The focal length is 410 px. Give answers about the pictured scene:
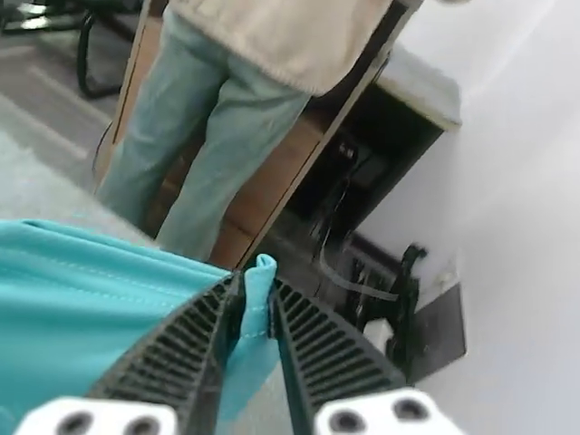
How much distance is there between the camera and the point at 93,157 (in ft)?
4.385

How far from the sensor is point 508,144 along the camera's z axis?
1.225 meters

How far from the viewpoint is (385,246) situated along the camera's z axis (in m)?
1.591

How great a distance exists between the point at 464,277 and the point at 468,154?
0.455 m

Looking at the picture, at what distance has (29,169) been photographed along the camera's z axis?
1.159 feet

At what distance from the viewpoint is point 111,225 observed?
35.6 centimetres

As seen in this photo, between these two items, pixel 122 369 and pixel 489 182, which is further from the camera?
pixel 489 182

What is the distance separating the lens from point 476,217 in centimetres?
122.5

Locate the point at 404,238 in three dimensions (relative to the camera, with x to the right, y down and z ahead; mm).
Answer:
(437, 95, 1509)

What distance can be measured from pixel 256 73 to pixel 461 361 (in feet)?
2.521

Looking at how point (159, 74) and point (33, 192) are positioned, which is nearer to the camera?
point (33, 192)

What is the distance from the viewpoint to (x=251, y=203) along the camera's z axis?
1.159 m

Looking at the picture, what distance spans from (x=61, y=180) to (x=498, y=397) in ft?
2.699

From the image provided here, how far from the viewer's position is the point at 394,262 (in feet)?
5.116

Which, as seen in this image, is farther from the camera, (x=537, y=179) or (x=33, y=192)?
(x=537, y=179)

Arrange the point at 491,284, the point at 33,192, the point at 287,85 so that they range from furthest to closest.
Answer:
1. the point at 491,284
2. the point at 287,85
3. the point at 33,192

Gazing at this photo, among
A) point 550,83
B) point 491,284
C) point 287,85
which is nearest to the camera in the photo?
point 287,85

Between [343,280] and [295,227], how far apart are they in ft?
0.857

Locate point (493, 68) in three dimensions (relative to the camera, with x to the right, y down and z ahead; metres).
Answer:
(0.693, -0.481, 1.377)

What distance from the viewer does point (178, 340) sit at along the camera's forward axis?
0.310 feet

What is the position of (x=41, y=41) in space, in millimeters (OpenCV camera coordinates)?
(-950, -668, 1605)

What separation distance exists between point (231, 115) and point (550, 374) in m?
0.737

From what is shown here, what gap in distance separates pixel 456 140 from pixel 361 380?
4.885ft
